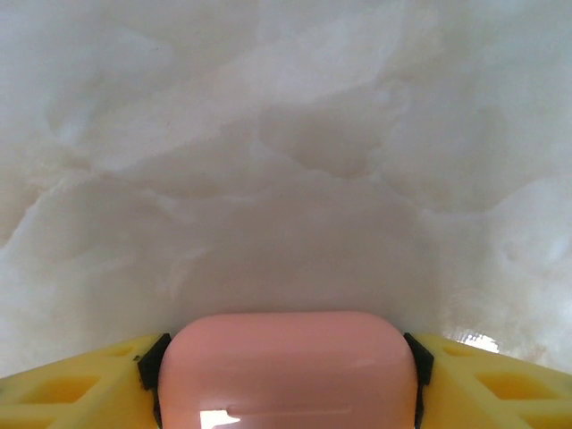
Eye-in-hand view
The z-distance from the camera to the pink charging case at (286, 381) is 7 cm.
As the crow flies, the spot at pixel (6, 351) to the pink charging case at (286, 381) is 8 cm.
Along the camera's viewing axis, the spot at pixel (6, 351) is 9 cm out.
